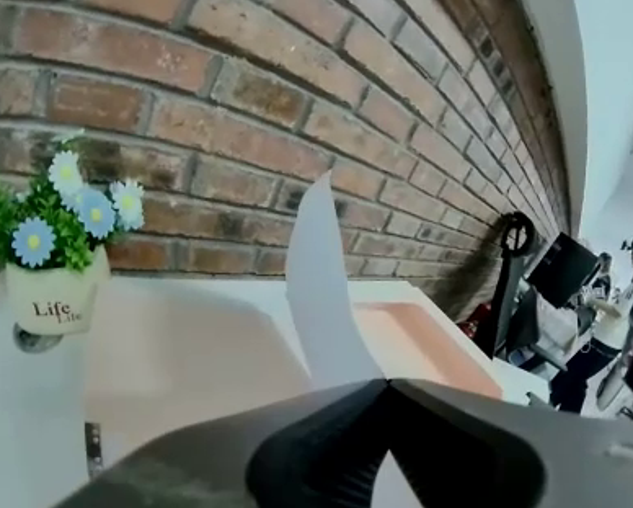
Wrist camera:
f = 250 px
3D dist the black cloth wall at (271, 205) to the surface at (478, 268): No black cloth wall visible
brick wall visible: Yes
